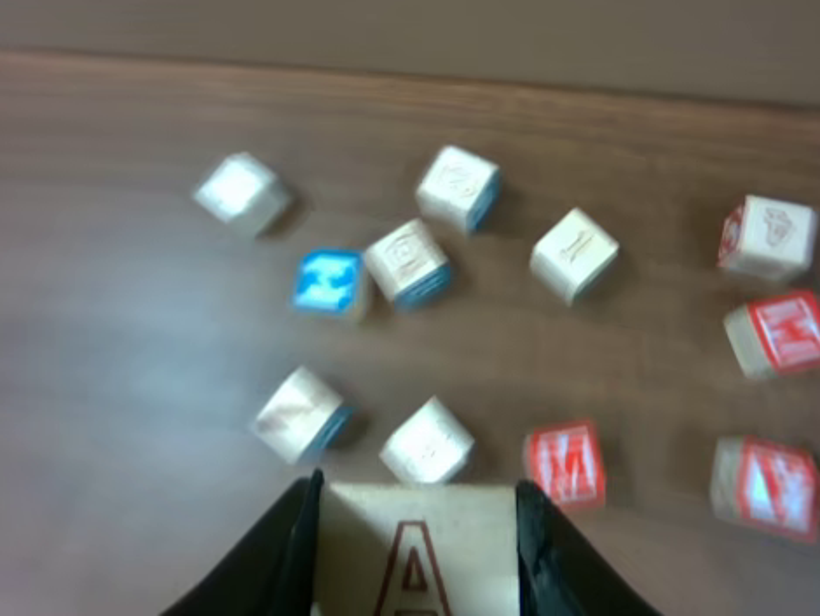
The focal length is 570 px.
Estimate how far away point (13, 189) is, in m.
0.38
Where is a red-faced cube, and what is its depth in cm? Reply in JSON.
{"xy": [564, 449], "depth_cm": 25.8}
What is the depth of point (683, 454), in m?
0.28
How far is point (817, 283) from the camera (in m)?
0.29
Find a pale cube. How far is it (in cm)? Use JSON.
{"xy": [241, 194], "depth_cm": 31.7}
